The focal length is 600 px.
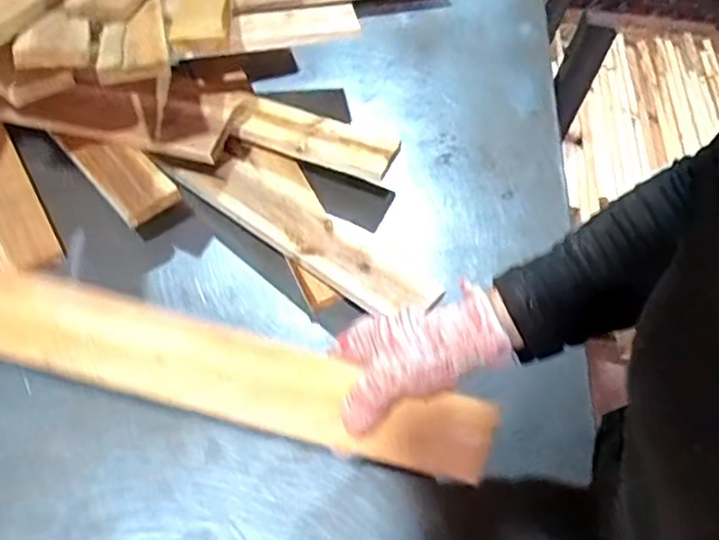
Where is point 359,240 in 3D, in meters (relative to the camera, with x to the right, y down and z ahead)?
(0.000, -0.030, 0.607)

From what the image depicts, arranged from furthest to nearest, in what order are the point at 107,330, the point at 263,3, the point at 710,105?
the point at 710,105, the point at 263,3, the point at 107,330

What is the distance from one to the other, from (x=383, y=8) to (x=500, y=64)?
19.7 centimetres

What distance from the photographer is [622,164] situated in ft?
3.608

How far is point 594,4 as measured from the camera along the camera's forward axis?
6.946 ft

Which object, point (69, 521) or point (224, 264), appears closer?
point (69, 521)

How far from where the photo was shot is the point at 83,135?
624mm

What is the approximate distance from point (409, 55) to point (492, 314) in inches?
21.28

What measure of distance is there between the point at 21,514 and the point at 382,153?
46.6cm

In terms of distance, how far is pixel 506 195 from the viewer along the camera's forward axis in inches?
27.24

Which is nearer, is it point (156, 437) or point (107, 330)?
point (107, 330)

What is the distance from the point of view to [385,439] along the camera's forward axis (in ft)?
1.378

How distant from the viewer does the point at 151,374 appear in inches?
15.96

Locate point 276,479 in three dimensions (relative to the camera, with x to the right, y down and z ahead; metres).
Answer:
(-0.068, 0.171, 0.486)

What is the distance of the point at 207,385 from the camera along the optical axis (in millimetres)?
406

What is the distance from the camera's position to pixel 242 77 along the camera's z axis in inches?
30.05

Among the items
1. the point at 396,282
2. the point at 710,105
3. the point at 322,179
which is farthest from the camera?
the point at 710,105

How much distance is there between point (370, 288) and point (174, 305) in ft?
0.633

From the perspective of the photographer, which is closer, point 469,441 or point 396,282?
point 469,441

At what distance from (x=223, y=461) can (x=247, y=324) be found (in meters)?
0.132

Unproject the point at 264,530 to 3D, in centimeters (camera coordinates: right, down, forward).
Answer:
(-7.5, 20.3, 46.5)

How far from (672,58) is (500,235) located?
2.502ft

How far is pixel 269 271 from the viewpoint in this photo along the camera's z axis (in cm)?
59.2
